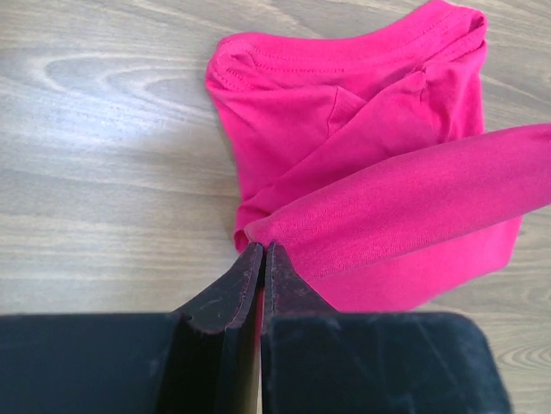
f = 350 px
- What depth does the camera see the point at [313, 207] at? Use a full sentence.
- The camera is separated from the point at [313, 207] by 14.4 cm.
- Find the depth of the point at [454, 85]. Use a full sentence.
- The point at [454, 85] has a depth from the camera of 26.5 cm.
- Judge whether the point at [516, 206] lies more than 30 cm away from the camera. Reply YES or NO.
- NO
- how far away is the point at [488, 204] from the camera in this shot
Use a full sentence.
- The estimated depth of the point at [488, 204] from the camera is 16.1 cm.
- The point at [489, 282] is it farther from camera than the point at [433, 232]? Reply YES or NO.
- YES
